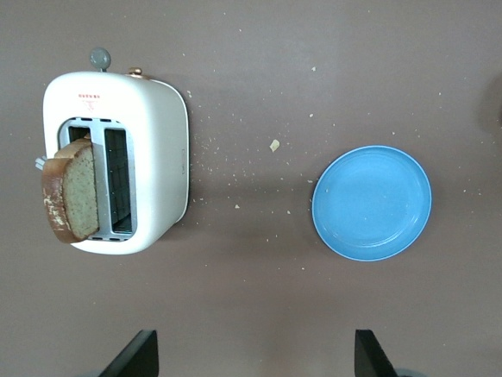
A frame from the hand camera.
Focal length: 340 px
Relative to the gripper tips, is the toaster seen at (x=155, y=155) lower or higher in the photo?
higher
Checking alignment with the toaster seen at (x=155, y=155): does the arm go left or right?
left
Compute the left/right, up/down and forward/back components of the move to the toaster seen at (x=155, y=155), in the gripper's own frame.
left: 0.139 metres; up: 0.107 metres; forward: 0.249 metres
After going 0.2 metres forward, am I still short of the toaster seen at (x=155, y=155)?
yes
